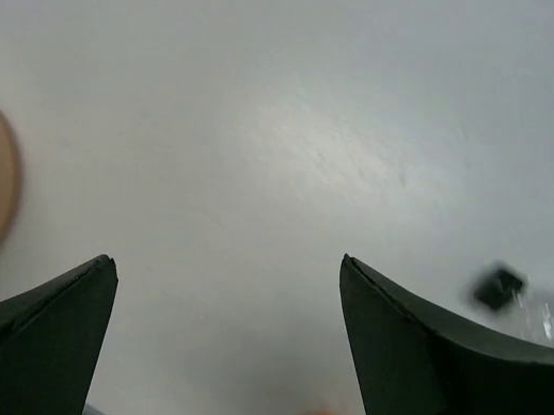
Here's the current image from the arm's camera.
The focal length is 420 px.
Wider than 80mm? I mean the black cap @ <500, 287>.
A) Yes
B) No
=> B
